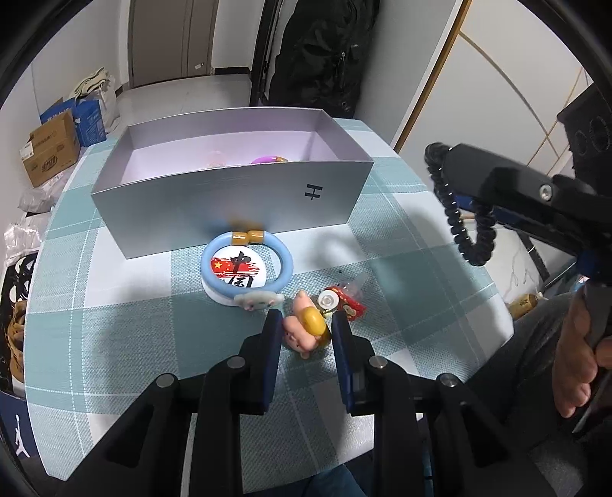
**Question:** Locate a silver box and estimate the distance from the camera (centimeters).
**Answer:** column 237, row 199, 12.8 cm

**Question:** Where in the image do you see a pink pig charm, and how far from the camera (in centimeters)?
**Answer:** column 304, row 331, 11.4 cm

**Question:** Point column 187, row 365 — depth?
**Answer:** Measured from the camera, point column 187, row 365 is 10.9 cm away.

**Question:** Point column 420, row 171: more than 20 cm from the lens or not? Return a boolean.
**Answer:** True

